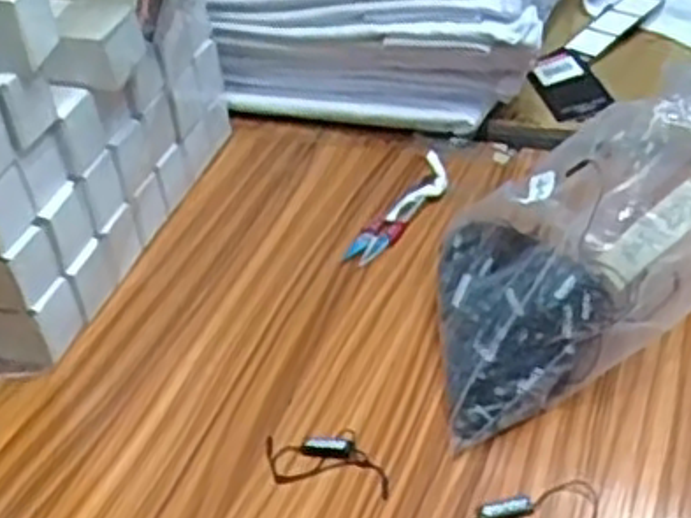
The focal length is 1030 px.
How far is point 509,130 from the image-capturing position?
2.601 ft

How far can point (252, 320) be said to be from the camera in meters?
0.671

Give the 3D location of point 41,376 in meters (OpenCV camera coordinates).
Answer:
(-0.188, 0.072, 0.655)

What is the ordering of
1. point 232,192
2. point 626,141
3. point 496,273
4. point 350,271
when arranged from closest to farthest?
point 626,141 < point 496,273 < point 350,271 < point 232,192

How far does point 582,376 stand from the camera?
56.9 cm

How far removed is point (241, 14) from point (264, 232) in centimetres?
18.2

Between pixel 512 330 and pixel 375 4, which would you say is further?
pixel 375 4

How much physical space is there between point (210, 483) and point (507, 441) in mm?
163

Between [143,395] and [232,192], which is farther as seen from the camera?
[232,192]

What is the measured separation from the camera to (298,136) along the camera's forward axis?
2.743 feet

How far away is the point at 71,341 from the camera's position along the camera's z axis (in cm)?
66.7

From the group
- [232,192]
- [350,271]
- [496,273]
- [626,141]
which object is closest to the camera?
[626,141]

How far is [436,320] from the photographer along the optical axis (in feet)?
2.062

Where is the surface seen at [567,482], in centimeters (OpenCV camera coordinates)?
(11.5, 11.6, 53.6)

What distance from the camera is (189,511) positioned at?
1.838 feet

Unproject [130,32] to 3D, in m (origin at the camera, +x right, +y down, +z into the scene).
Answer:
(-0.138, -0.146, 0.667)

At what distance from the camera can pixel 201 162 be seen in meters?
0.795

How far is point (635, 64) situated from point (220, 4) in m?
0.349

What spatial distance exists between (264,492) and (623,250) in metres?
0.250

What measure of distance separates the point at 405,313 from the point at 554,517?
181mm

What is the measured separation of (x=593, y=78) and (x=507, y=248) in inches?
10.17

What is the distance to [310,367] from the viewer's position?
0.633m
